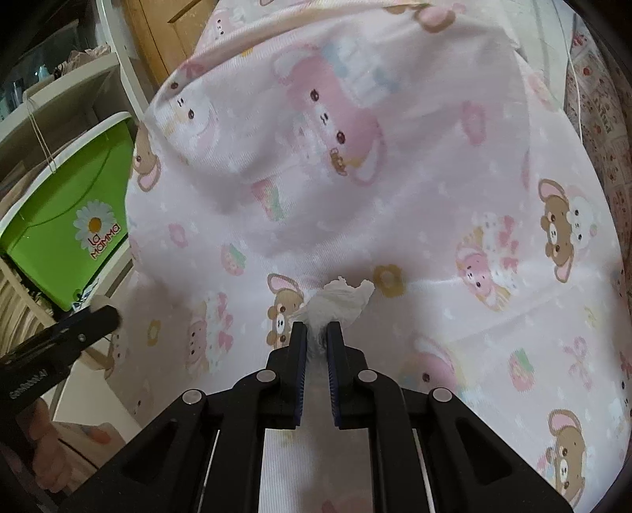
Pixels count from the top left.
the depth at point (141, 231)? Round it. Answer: Its depth is about 0.20 meters.
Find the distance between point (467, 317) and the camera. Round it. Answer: The camera is 0.15 meters from point (467, 317).
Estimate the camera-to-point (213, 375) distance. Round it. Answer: Somewhere near 0.18 meters.
